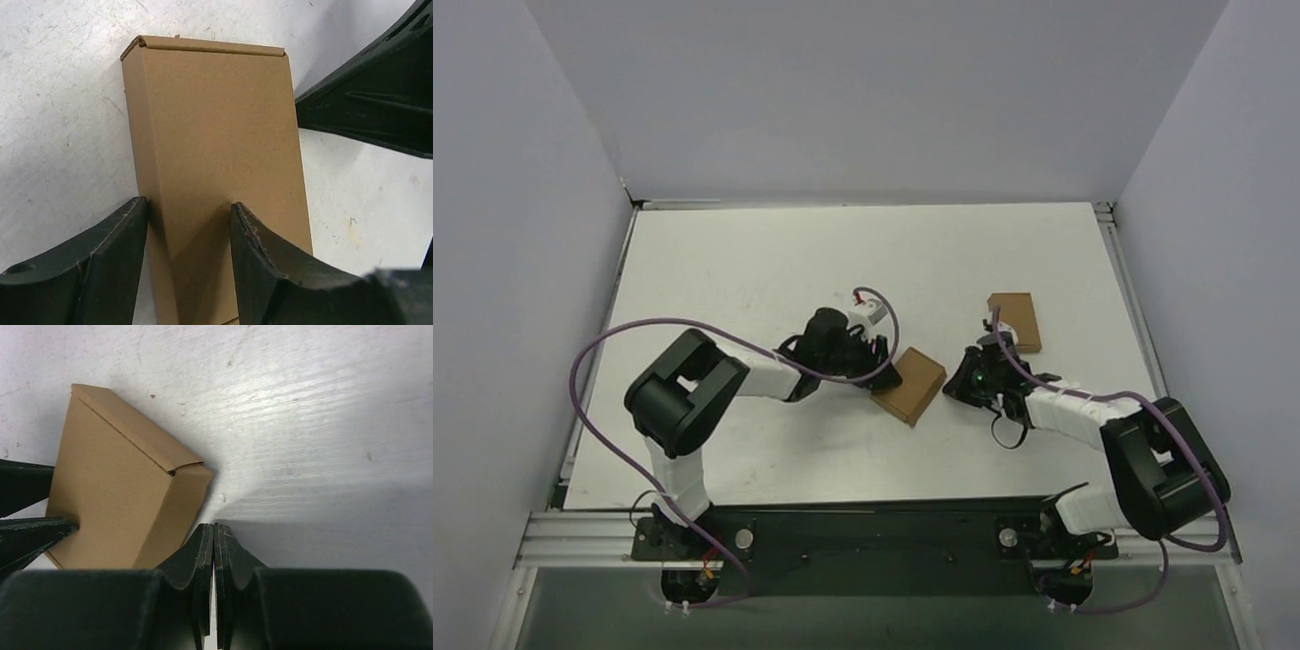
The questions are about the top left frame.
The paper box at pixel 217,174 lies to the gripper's right.
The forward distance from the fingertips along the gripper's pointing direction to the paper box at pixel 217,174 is 12 mm.
